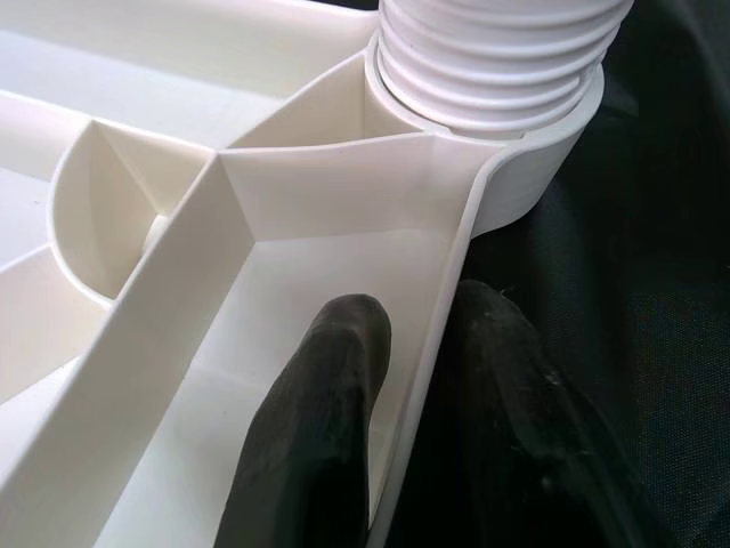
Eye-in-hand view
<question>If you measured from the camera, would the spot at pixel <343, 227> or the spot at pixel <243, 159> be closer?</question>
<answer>The spot at pixel <243, 159></answer>
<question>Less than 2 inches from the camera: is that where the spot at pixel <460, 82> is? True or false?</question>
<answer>False</answer>
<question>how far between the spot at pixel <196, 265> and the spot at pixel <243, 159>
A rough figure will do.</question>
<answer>1 inch</answer>
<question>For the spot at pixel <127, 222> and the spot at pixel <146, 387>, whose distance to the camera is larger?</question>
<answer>The spot at pixel <127, 222></answer>
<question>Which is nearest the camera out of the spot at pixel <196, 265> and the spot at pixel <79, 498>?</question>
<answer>The spot at pixel <79, 498></answer>
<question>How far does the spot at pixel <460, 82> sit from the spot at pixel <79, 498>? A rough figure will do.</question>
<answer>4 inches</answer>
